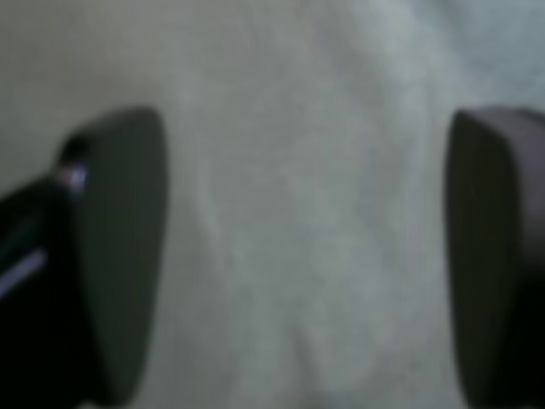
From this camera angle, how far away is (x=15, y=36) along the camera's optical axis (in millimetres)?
204

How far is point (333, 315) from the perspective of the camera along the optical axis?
0.170m

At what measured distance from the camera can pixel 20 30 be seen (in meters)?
0.204

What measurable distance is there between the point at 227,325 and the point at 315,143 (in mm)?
50

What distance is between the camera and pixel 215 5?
0.196 meters

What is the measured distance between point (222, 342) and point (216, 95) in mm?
64

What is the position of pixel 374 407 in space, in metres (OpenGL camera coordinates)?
(0.024, -0.047, -0.163)

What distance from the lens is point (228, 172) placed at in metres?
0.182

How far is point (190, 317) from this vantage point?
17.5cm

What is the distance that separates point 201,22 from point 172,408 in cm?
10.1

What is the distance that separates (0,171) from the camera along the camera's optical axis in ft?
0.629

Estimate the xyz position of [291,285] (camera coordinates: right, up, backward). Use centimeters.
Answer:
(0.5, -2.0, -17.4)

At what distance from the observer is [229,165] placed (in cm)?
18.3

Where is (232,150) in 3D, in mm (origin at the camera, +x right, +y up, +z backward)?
(-10, 14, -184)

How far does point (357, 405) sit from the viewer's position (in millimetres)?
164
